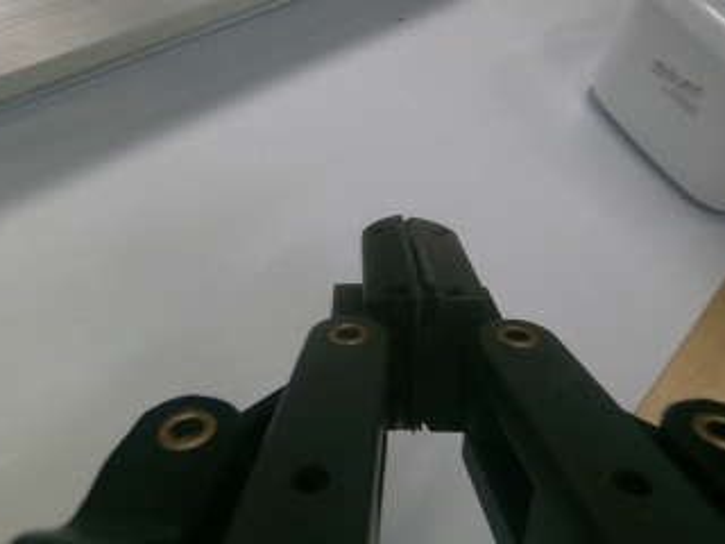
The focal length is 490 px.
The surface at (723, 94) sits 190 mm from the camera.
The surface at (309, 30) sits 247 mm from the camera.
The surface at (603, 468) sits 53 mm from the camera.
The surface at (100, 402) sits 139 mm from the camera.
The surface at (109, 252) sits 165 mm from the camera.
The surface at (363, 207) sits 192 mm from the camera.
